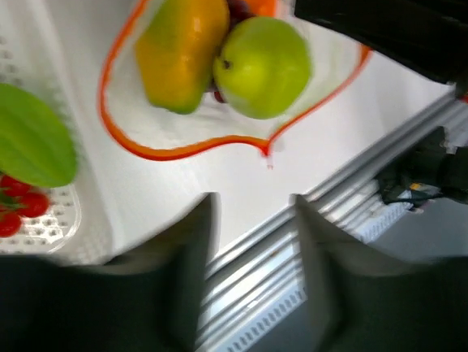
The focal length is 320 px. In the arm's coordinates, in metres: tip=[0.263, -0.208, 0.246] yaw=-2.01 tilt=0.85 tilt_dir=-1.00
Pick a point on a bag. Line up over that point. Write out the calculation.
Bag: at (157, 134)
Going straight down, the gripper lands at: (146, 143)
Gap right in the image ≈ 0.012 m
Gap up in the image ≈ 0.009 m
Image right, in the arm's axes = (cos(yaw), sin(yaw)) = (cos(-2.01), sin(-2.01)) = (-0.425, -0.905)
Image up, in the arm's axes = (-sin(yaw), cos(yaw)) = (0.905, -0.425)
Move = gap right · image right + gap up · image up = 0.012 · (-0.425, -0.905) + 0.009 · (0.905, -0.425) = (0.003, -0.015) m
Target = tip + move = (0.263, -0.208) + (0.003, -0.015) = (0.266, -0.223) m
Distance to move = √(0.003² + (-0.015)²) = 0.015 m
Lined up before the move (within 0.02 m)? 0.015 < 0.02, so yes
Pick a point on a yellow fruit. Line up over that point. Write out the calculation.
Yellow fruit: at (177, 49)
Going straight down, the gripper lands at: (146, 143)
Gap right in the image ≈ -0.003 m
Gap up in the image ≈ 0.081 m
Image right, in the arm's axes = (cos(yaw), sin(yaw)) = (cos(-2.01), sin(-2.01)) = (-0.425, -0.905)
Image up, in the arm's axes = (-sin(yaw), cos(yaw)) = (0.905, -0.425)
Move = gap right · image right + gap up · image up = -0.003 · (-0.425, -0.905) + 0.081 · (0.905, -0.425) = (0.075, -0.032) m
Target = tip + move = (0.263, -0.208) + (0.075, -0.032) = (0.338, -0.240) m
Distance to move = √(0.075² + (-0.032)²) = 0.082 m
Lined up before the move (within 0.02 m)? 0.082 ≥ 0.02, so no
